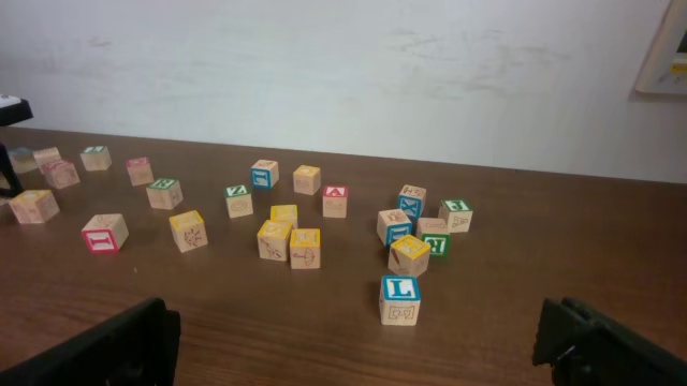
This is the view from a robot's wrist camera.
For a two-finger grasp, how wide is the wood block @ (x=304, y=246)?
(A) 1 centimeter
(B) 2 centimeters
(C) 5 centimeters
(D) 3 centimeters
(D)
Q: distance between the wooden block @ (x=187, y=223) and the wood block @ (x=304, y=246)?
(A) 10 centimeters
(B) 14 centimeters
(B)
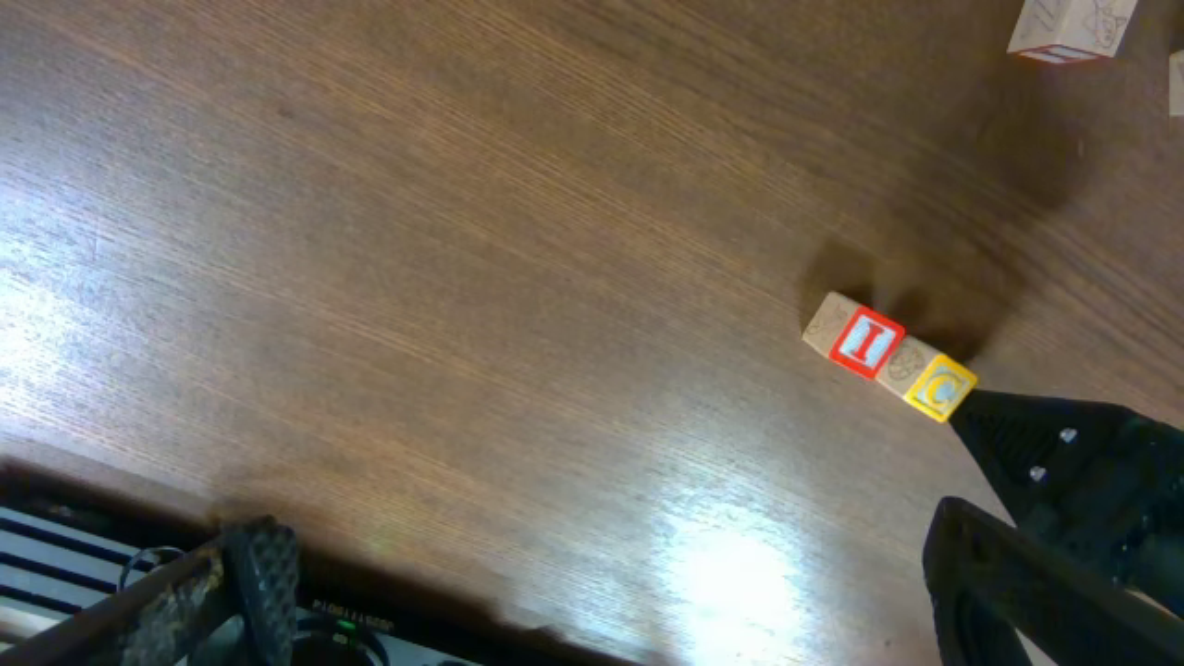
For a two-finger grasp, how wide is the wooden block @ (x=853, y=333)?
(A) 7 centimeters
(B) 4 centimeters
(B)
